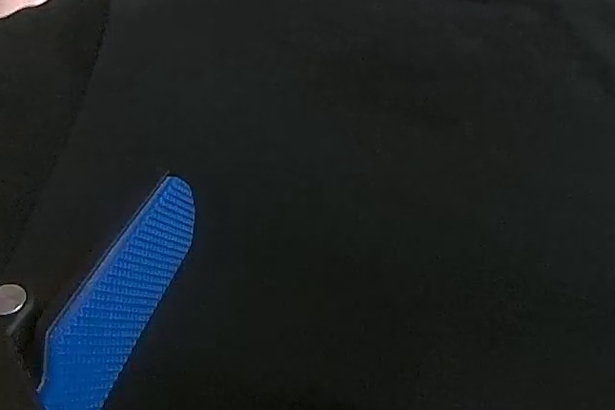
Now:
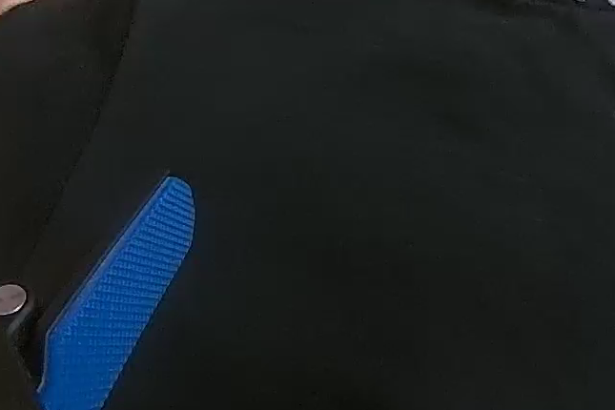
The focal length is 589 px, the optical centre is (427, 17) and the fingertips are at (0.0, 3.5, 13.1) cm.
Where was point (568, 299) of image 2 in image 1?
[553, 297]
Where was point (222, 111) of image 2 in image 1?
[190, 111]
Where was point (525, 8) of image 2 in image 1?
out of view
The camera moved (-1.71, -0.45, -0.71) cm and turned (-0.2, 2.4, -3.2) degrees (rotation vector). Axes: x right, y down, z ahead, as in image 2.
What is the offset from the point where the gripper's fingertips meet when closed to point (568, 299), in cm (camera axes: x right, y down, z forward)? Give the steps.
Match in image 1: (553, 297)
Lens distortion: too large to triangulate
Depth ≈ 14.4 cm
Right of the camera ≈ 3.8 cm
Down from the camera ≈ 7.7 cm
From the fingertips = (right, down, depth) − fingertips = (3.8, 7.7, 14.4) − (0.0, 3.5, 13.1) = (3.8, 4.2, 1.3) cm
Between the fingers? no
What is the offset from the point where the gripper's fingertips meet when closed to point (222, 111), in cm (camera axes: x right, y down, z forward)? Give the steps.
Match in image 1: (190, 111)
Lens distortion: too large to triangulate
Depth ≈ 16.6 cm
Right of the camera ≈ -6.1 cm
Down from the camera ≈ 2.8 cm
From the fingertips = (right, down, depth) − fingertips = (-6.1, 2.8, 16.6) − (0.0, 3.5, 13.1) = (-6.1, -0.7, 3.5) cm
Between the fingers? no
